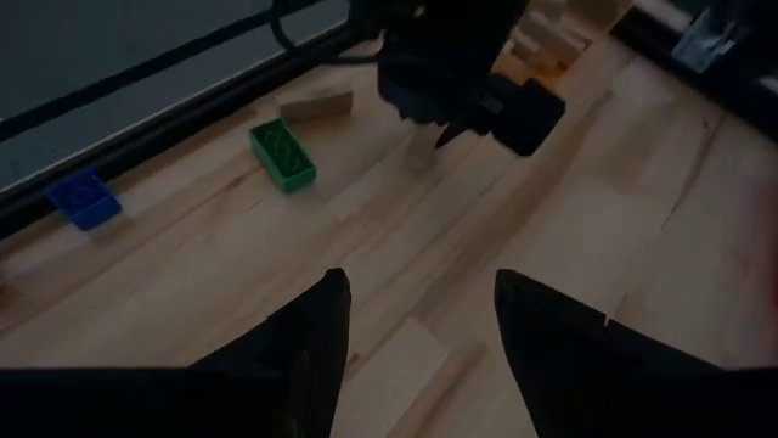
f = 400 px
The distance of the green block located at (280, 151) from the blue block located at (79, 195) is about 15.0 cm.
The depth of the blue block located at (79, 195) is 28.6 cm.
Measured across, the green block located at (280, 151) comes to 3.6 cm.
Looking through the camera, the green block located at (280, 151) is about 34.4 cm away.
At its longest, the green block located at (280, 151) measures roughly 6.7 cm.
